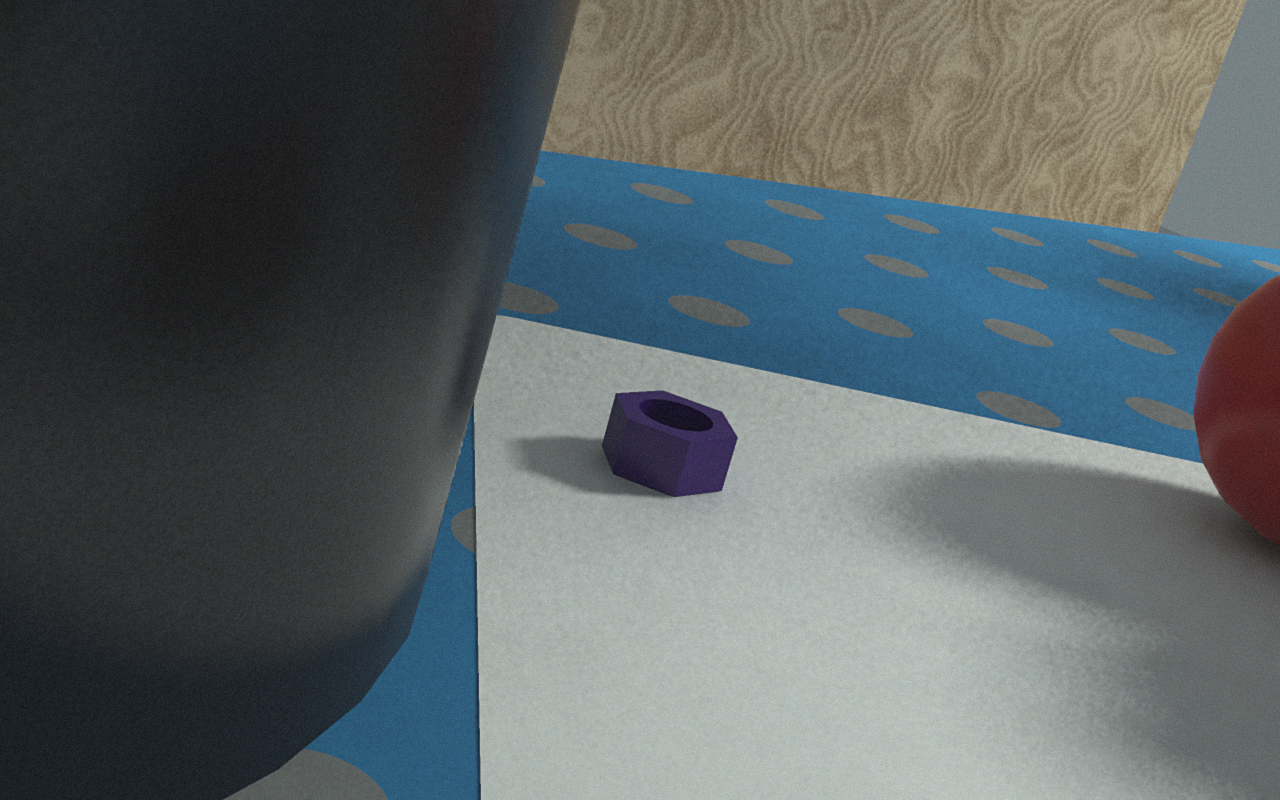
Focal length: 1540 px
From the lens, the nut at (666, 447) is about twenty-five centimetres away.
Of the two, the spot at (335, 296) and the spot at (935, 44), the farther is the spot at (935, 44).
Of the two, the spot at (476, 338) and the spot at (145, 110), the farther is the spot at (476, 338).
